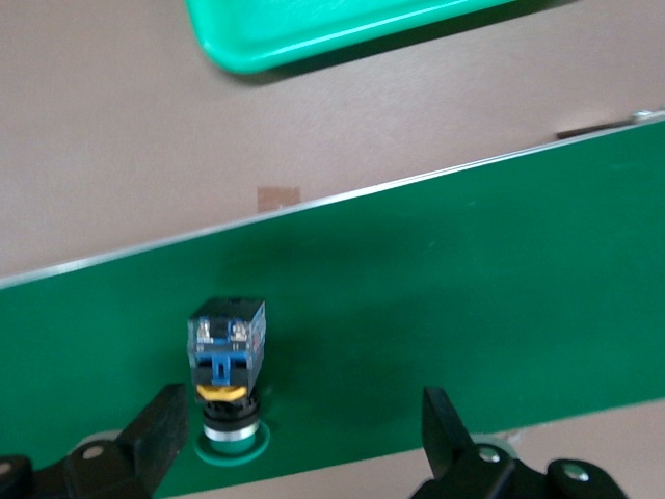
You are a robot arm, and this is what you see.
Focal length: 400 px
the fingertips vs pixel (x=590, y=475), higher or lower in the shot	higher
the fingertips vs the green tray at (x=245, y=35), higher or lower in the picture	lower
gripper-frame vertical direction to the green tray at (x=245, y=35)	up
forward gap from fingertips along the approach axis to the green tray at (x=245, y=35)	104 mm
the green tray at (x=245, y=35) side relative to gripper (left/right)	left
